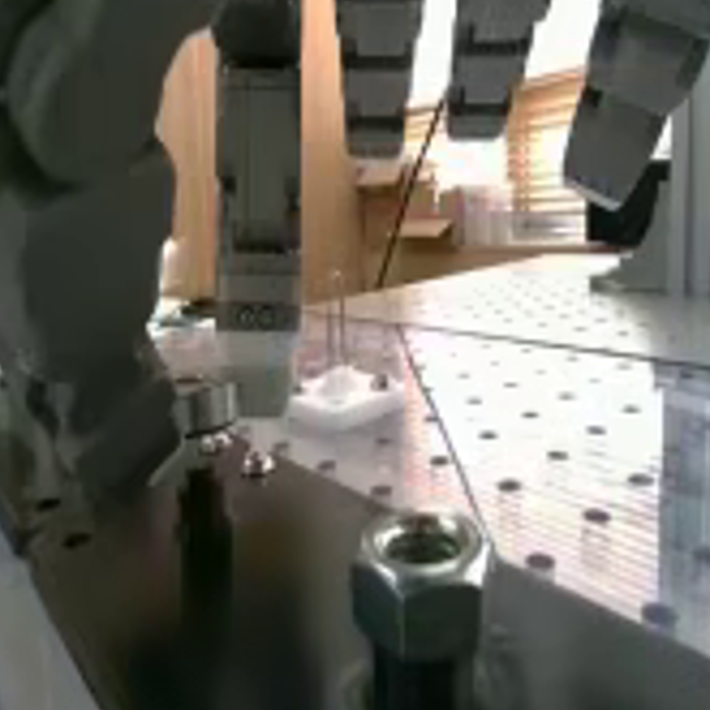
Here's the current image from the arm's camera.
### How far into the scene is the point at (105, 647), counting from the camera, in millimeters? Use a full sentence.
Relative to the camera, the point at (105, 647) sits at a depth of 101 millimeters.

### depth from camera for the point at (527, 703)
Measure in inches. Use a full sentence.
The range from the camera to the point at (527, 703) is 3.3 inches.

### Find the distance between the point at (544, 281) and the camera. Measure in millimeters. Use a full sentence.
The point at (544, 281) appears at a camera distance of 521 millimeters.

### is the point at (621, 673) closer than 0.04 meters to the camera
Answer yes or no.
No.

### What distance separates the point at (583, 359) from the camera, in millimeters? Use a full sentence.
The camera sees the point at (583, 359) at a depth of 277 millimeters.

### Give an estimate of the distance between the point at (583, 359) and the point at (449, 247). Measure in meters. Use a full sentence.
The segment joining the point at (583, 359) and the point at (449, 247) has a length of 2.864 meters.

